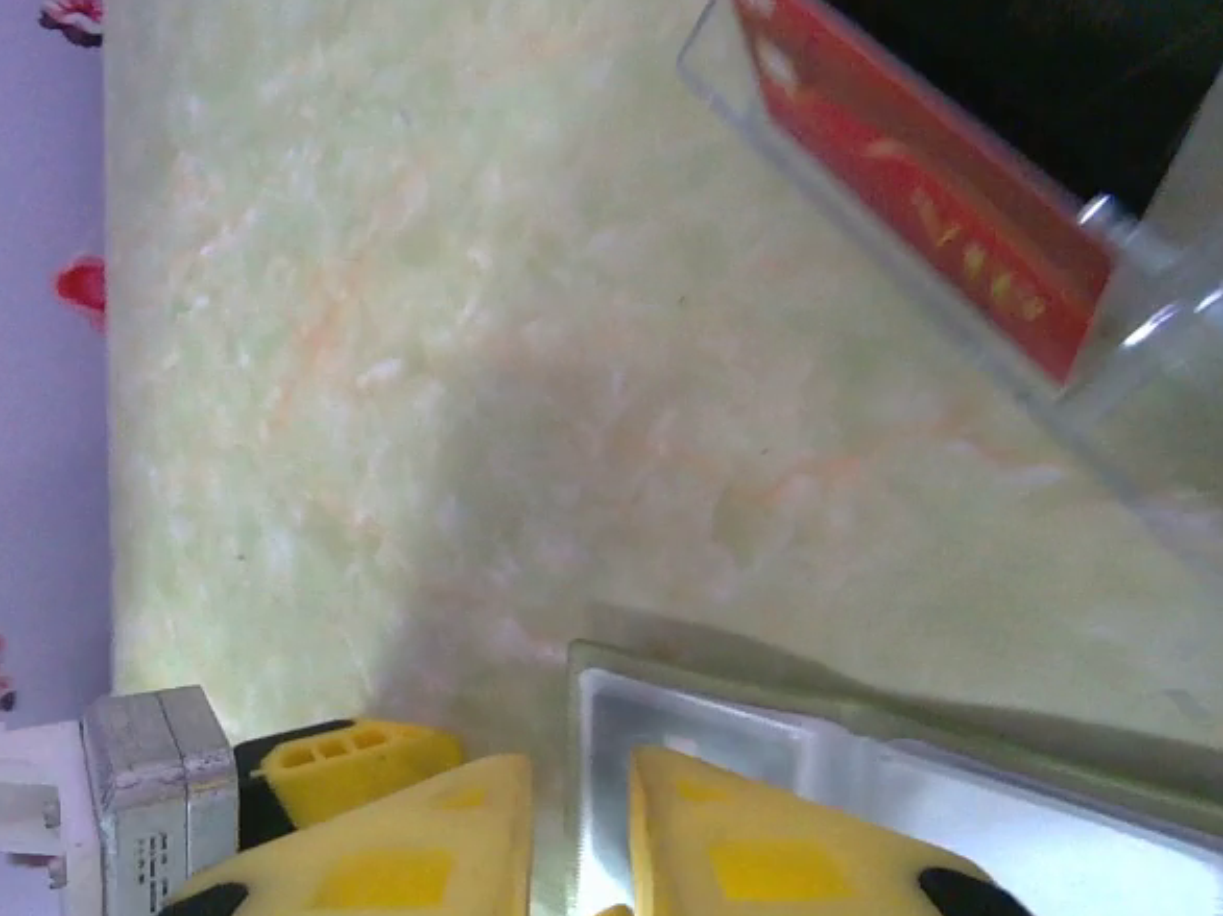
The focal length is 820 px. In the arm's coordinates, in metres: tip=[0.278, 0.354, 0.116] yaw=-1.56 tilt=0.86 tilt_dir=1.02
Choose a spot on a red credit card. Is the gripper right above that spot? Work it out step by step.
Red credit card: pixel (961, 199)
Where the gripper would land: (931, 638)
Error right in the picture ~ 0.020 m
Error up in the picture ~ 0.077 m
Picture right, in the arm's axes = (cos(yaw), sin(yaw)) = (cos(-1.56), sin(-1.56)) = (0.011, -1.000)
Picture up, in the arm's axes = (-sin(yaw), cos(yaw)) = (1.000, 0.011)
Move = error right * picture right + error up * picture up = 0.020 * (0.011, -1.000) + 0.077 * (1.000, 0.011) = (0.077, -0.019) m
Goal = tip + move = (0.278, 0.354) + (0.077, -0.019) = (0.355, 0.335) m
Distance to move = sqrt(0.077**2 + (-0.019)**2) = 0.079 m
Lined up (within 0.02 m)? 0.079 >= 0.02, so no
